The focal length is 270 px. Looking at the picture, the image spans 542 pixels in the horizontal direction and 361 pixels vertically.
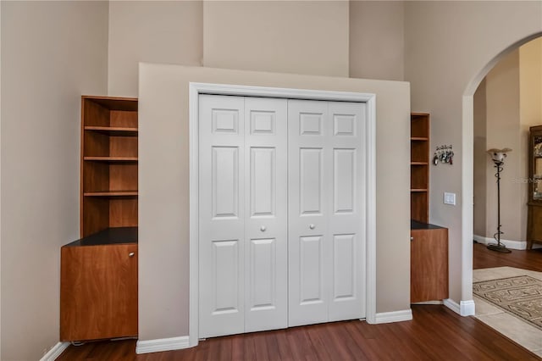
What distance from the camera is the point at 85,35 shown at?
258 centimetres

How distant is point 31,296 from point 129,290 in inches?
24.8

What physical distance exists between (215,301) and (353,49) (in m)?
3.56

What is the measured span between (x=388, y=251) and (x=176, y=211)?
2066 mm

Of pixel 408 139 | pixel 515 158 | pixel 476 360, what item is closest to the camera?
pixel 476 360

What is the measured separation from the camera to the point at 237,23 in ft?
9.35

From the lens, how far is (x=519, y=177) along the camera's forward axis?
4.87 metres

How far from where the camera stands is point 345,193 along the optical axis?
2.62 m

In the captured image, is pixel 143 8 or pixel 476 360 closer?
pixel 476 360

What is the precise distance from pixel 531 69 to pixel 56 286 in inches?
295

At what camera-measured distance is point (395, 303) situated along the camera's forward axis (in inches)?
105

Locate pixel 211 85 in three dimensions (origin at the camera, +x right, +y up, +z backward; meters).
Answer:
(-0.51, 0.81, -2.27)

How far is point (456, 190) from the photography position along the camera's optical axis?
282cm

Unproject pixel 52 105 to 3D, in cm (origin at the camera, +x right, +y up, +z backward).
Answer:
(-171, 59, -208)

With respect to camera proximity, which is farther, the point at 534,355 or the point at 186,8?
the point at 186,8

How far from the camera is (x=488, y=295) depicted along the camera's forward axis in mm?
3162

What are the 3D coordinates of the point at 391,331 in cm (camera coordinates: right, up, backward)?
(112, -140, -247)

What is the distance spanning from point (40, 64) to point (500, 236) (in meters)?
7.11

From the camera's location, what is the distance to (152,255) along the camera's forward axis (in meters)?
2.24

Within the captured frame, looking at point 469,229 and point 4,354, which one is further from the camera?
point 469,229

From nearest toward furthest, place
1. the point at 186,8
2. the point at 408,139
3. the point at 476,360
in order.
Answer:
the point at 476,360 → the point at 408,139 → the point at 186,8

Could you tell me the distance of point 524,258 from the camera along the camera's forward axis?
4.44 m

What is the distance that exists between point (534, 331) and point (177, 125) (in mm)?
3707
